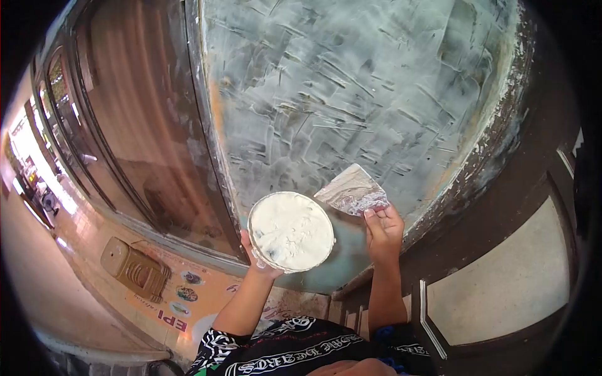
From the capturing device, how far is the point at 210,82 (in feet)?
1.013

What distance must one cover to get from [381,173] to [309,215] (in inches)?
7.58

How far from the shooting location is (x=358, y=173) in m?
0.273

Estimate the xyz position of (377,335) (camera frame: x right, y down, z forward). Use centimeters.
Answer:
(18.6, 32.1, 31.0)

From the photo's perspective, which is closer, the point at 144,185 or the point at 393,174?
the point at 393,174

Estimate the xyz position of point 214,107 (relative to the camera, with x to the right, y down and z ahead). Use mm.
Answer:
(-166, -176, 354)

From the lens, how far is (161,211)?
4.637 ft

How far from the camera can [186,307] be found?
122.3 cm

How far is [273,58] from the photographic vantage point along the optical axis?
262mm

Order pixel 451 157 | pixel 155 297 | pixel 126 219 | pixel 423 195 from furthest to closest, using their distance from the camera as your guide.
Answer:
1. pixel 126 219
2. pixel 155 297
3. pixel 423 195
4. pixel 451 157

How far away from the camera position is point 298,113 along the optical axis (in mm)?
337

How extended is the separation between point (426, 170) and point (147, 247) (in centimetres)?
218.6

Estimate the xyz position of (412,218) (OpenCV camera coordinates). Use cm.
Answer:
(35.2, 7.9, 48.8)

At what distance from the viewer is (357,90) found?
280mm

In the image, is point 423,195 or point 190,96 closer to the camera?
point 190,96

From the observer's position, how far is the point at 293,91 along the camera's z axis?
0.306 meters

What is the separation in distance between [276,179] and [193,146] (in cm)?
24.6

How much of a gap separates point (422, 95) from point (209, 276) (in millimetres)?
1832

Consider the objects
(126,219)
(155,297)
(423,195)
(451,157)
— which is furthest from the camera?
(126,219)

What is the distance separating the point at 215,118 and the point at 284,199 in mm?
230

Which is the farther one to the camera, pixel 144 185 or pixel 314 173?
pixel 144 185

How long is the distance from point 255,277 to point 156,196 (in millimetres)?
1396

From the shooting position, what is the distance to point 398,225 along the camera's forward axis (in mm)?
302
